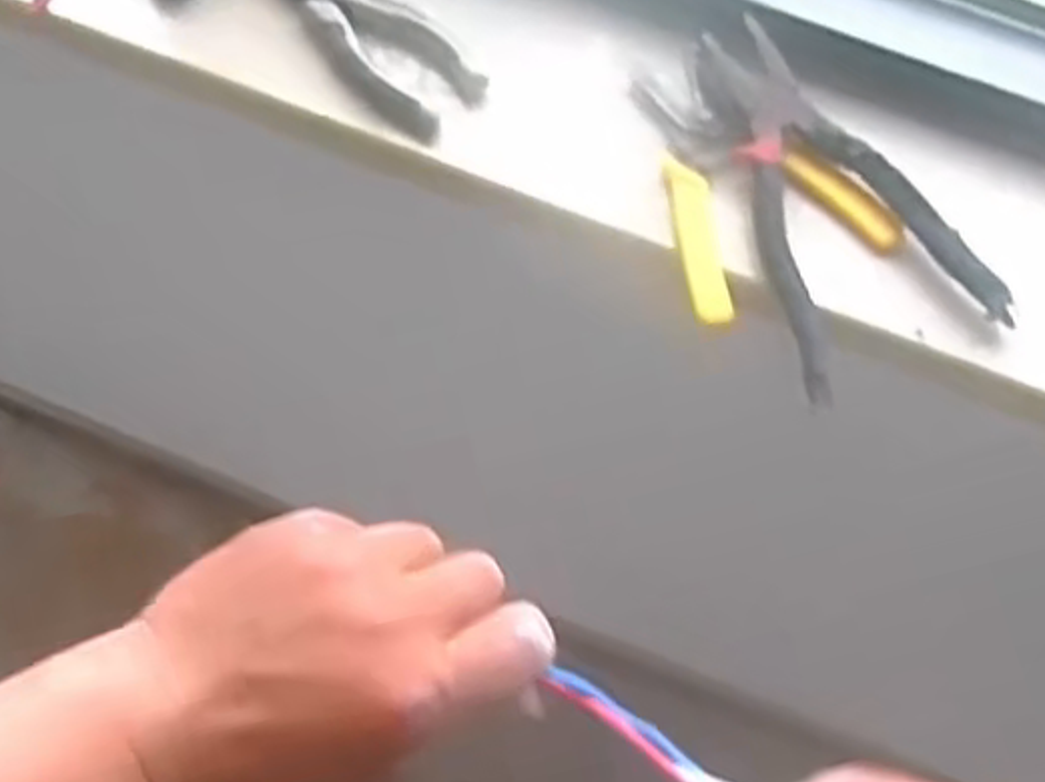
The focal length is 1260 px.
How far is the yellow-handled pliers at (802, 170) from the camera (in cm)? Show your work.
Edge pixels: (634, 79), (734, 321)
Physical span across the view: about 13.0 cm
Apparent span = sqrt((734 - 634)^2 + (321 - 79)^2) = 262 px
Distance from the camera = focal length * physical span / apparent span = 1260 * 13.0 / 262 = 62.5 cm
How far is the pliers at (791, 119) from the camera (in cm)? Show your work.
Edge pixels: (698, 57), (828, 380)
Physical span across the view: about 17.0 cm
Apparent span = sqrt((828 - 698)^2 + (380 - 57)^2) = 348 px
Distance from the camera = focal length * physical span / apparent span = 1260 * 17.0 / 348 = 61.6 cm
